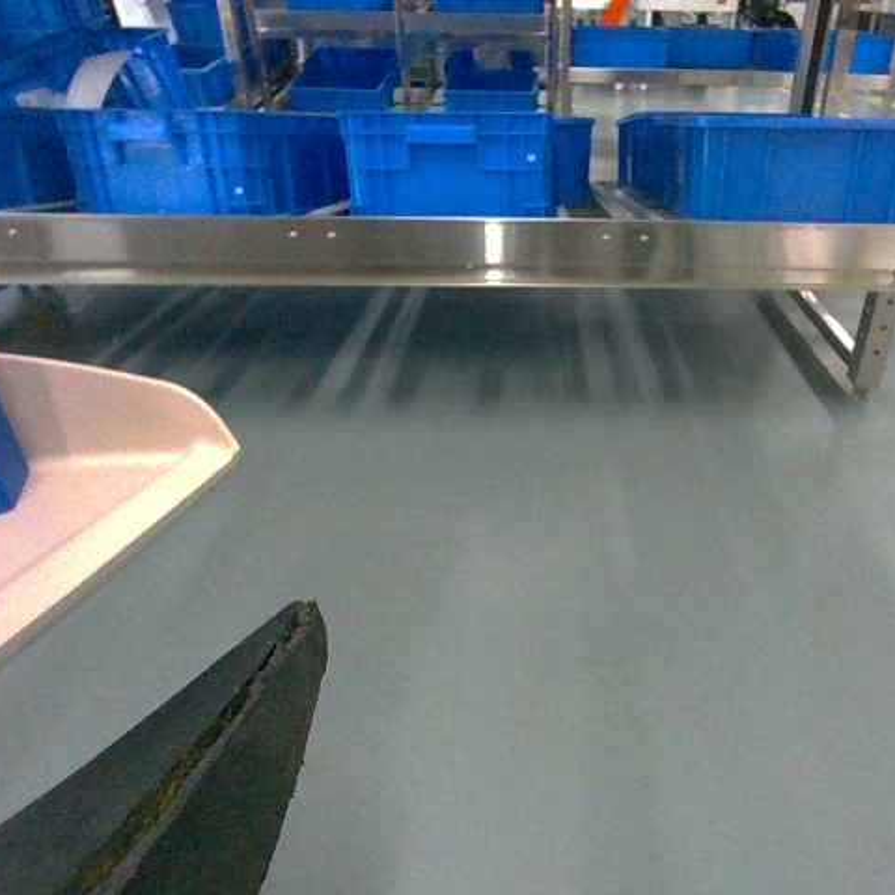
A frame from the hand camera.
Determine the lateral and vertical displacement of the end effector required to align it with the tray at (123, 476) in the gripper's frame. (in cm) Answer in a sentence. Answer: Go 18.9 cm to the left and 8.5 cm down.
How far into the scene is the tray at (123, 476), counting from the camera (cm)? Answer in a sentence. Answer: I'd estimate 30.1 cm.
